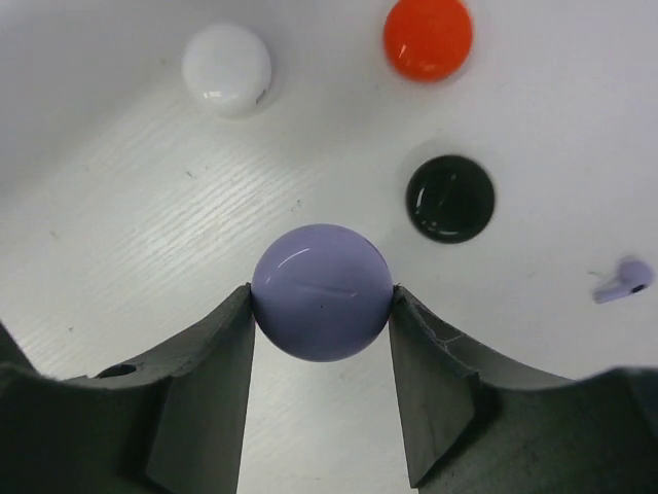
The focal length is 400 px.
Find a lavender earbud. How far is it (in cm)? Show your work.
Pixel: (633, 278)
Edge pixels: (617, 268), (627, 296)
Apparent span = √((627 − 617)² + (296 − 268)²) = 30 px
Physical span ≈ 1.7 cm
Distance from the camera = focal length × physical span / apparent span = 400 × 1.7 / 30 = 22.7 cm
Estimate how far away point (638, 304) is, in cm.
23.1
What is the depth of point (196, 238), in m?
0.237
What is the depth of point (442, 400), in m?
0.082
